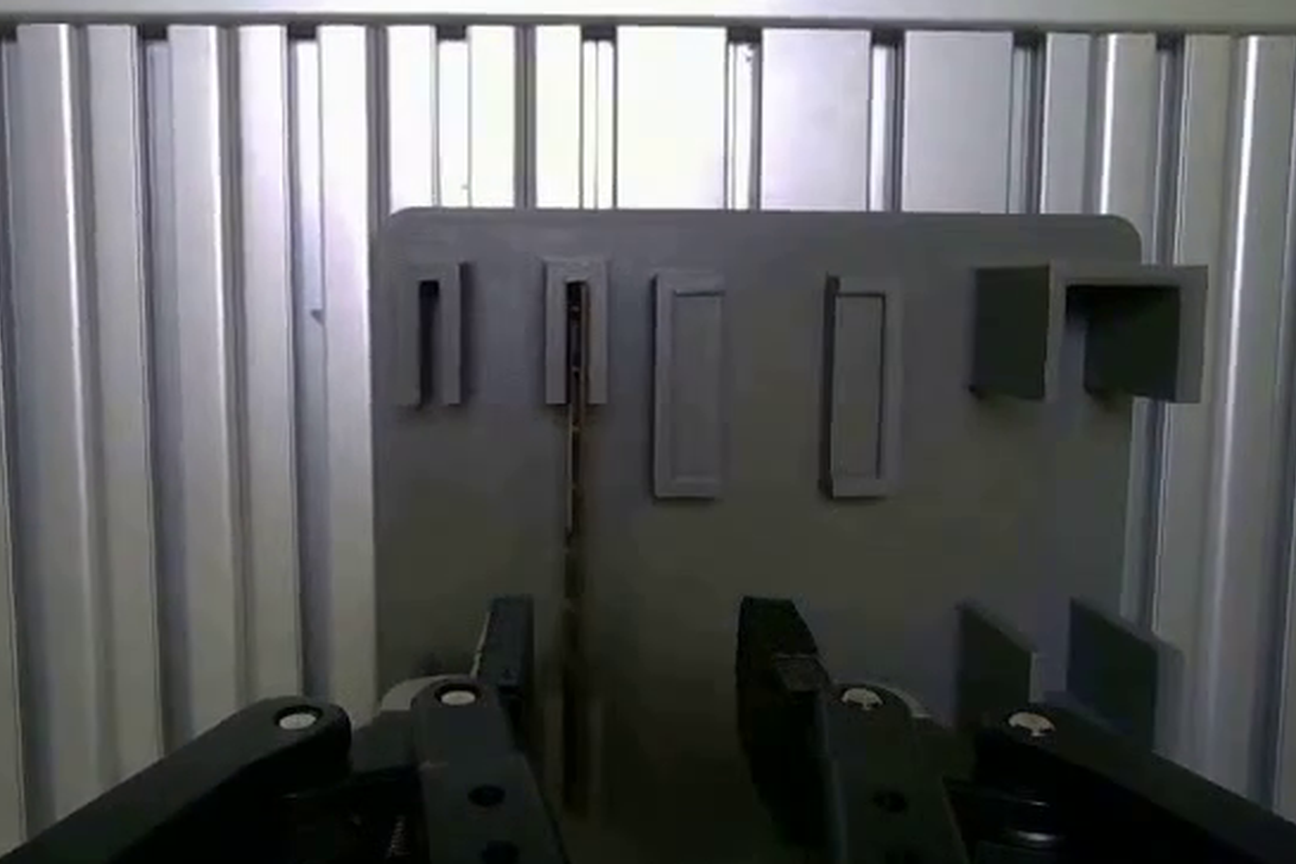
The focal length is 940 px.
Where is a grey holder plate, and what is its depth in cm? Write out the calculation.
Position in the image: (850, 423)
Edge pixels: (378, 540), (1121, 540)
Apparent size = 1121 − 378 = 743 px
Physical size ≈ 20.5 cm
Distance = focal length × physical size / apparent size = 940 × 20.5 / 743 = 25.9 cm
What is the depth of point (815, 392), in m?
0.252
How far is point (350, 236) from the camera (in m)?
0.253
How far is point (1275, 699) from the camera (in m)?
0.271
